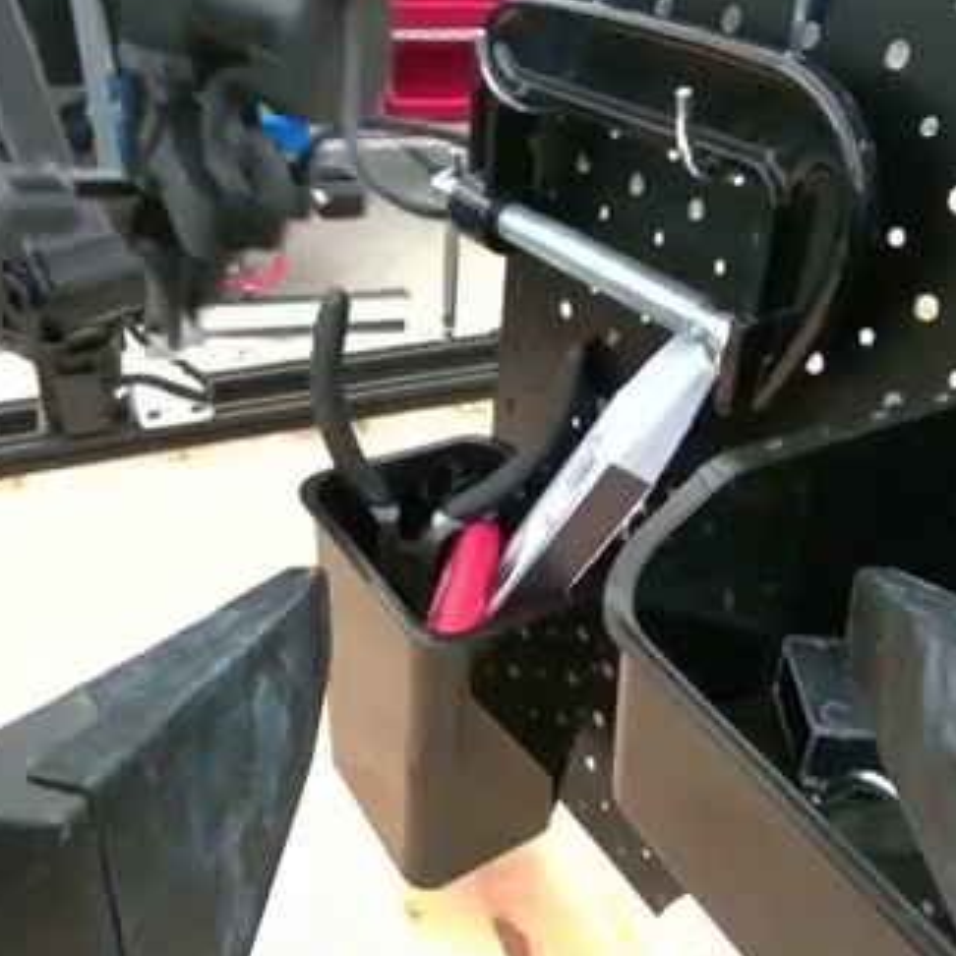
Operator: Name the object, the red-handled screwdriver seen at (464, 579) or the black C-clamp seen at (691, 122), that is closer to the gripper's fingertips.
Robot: black C-clamp
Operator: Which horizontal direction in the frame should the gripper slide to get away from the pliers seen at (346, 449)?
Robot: right
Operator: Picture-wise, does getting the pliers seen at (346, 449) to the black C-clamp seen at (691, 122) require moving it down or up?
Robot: up
